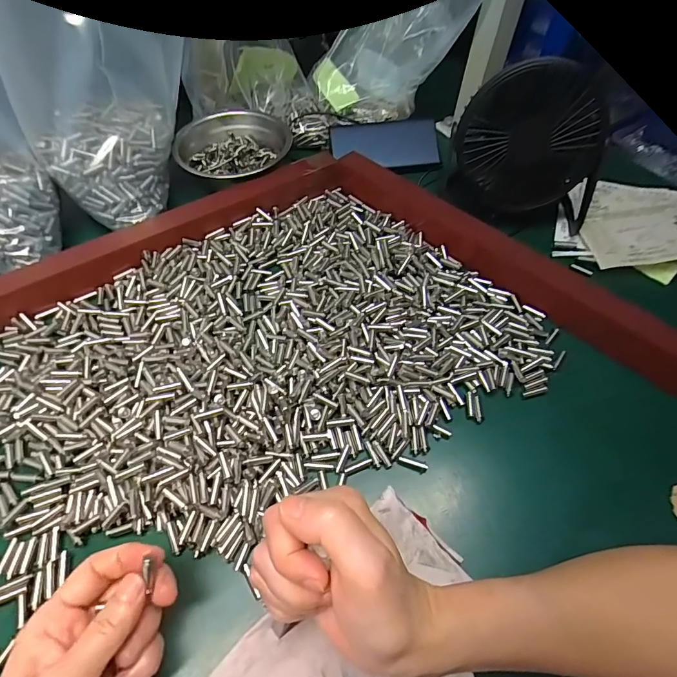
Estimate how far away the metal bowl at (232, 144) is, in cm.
47.8
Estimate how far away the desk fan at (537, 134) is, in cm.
38.5
